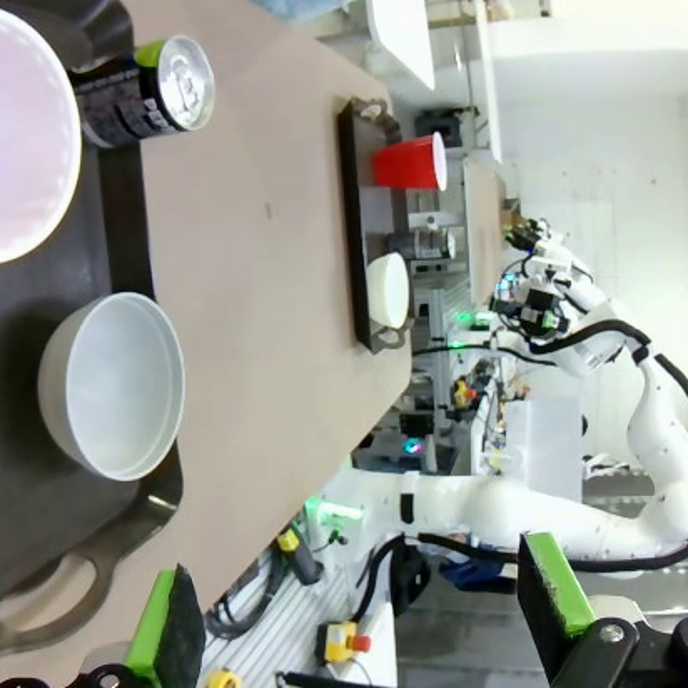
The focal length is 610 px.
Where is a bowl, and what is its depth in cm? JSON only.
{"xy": [112, 366], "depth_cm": 38.3}
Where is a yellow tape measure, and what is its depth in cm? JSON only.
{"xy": [224, 683], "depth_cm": 76.9}
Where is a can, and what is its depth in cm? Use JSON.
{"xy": [139, 96], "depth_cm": 33.4}
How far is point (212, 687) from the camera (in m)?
0.75
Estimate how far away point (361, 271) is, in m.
0.90
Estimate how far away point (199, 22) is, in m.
0.53
